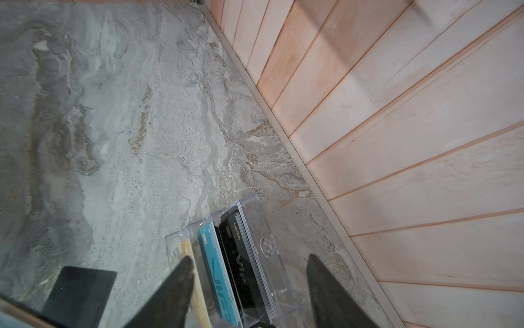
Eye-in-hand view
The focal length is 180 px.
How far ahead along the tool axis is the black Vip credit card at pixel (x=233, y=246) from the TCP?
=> Approximately 0.065 meters.
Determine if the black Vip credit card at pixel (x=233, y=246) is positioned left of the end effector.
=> yes
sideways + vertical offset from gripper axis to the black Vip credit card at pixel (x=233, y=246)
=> 0.014 meters to the left; 0.065 meters down.
